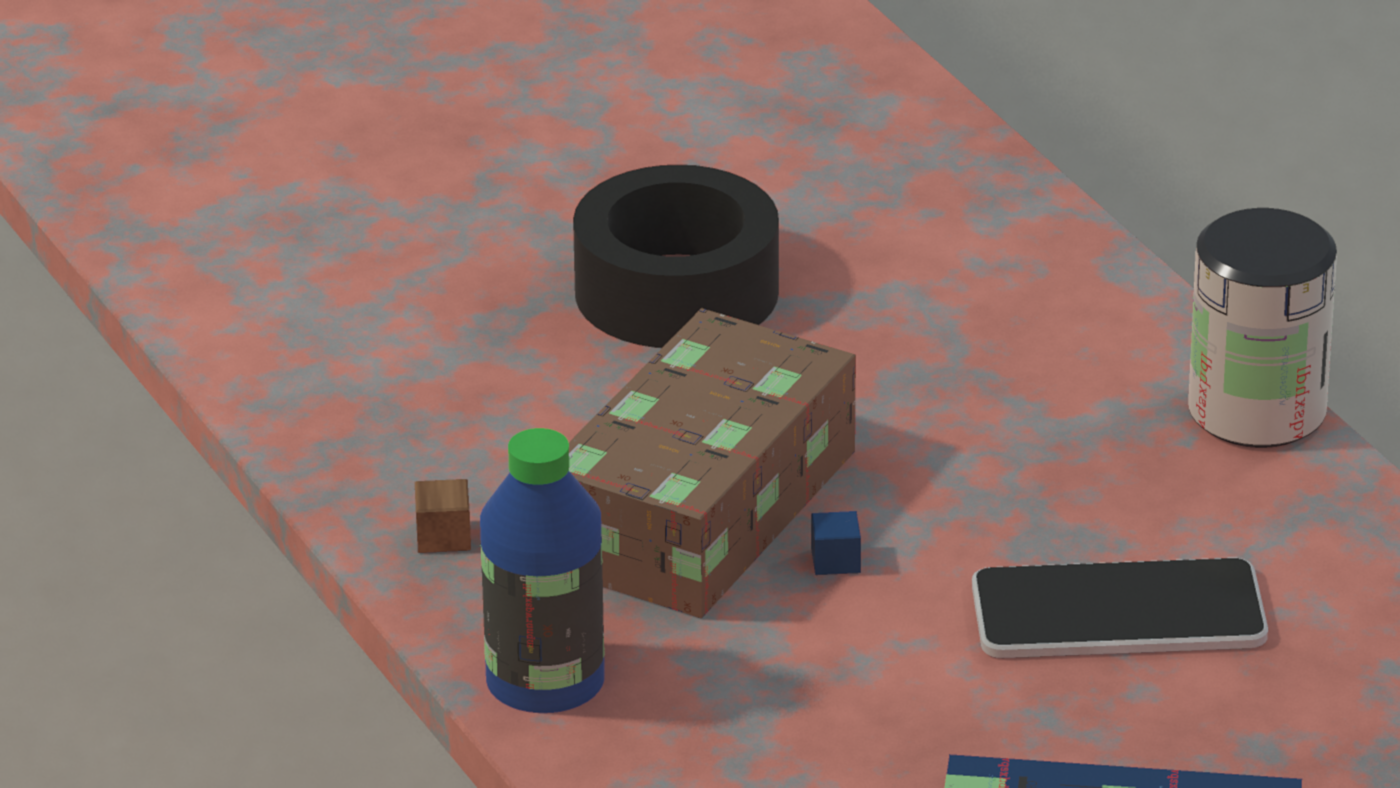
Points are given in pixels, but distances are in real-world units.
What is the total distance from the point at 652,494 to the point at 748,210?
0.297 meters

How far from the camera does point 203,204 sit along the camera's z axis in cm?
324.4

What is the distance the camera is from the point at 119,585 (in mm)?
4138

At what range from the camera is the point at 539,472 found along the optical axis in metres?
2.785

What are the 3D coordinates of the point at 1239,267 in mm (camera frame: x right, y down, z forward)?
(283, -66, 2980)

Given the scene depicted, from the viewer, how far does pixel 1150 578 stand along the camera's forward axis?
2926 millimetres

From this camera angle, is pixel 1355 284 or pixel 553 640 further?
pixel 1355 284

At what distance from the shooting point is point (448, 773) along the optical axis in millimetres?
3953

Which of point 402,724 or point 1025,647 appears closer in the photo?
point 1025,647

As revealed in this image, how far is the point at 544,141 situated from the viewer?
3297mm

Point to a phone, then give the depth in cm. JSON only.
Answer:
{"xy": [1119, 607], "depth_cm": 290.6}

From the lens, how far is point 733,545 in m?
2.924

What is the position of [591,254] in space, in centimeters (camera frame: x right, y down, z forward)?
(-5.9, -7.6, 311.2)

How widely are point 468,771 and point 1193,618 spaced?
0.378 meters

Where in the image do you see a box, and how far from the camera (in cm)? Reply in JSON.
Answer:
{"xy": [712, 456], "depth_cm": 292.2}

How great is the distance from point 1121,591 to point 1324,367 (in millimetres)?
196

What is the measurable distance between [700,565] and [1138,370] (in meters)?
0.329

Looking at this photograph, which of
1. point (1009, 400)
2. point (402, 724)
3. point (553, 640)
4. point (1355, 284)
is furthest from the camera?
point (1355, 284)

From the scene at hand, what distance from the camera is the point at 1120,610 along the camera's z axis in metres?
2.904
